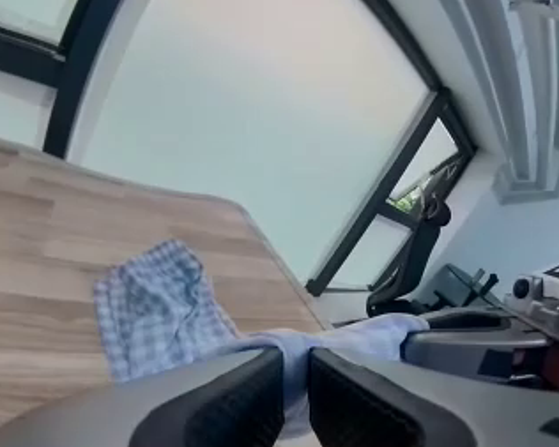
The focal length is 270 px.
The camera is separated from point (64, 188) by 46.2 cm.
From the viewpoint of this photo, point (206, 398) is 6.3 cm away.
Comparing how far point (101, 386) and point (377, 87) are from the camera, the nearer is point (101, 386).
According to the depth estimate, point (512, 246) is 233.8 cm from the camera.
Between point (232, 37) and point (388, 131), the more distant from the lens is point (388, 131).
